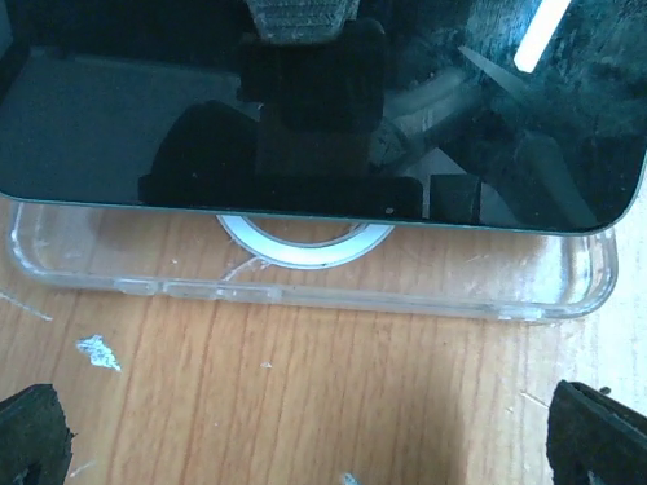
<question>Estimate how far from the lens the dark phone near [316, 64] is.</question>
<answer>9.8 cm</answer>
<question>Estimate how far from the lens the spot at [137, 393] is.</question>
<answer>12.6 cm</answer>
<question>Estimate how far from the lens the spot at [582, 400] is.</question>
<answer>8.6 cm</answer>
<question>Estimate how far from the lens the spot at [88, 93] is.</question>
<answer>9.9 cm</answer>
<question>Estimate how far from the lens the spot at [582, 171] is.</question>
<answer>10.6 cm</answer>
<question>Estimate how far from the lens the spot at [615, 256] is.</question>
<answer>13.2 cm</answer>
